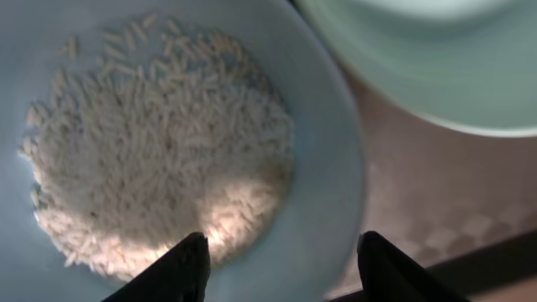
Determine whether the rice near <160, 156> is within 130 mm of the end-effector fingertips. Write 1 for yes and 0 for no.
1

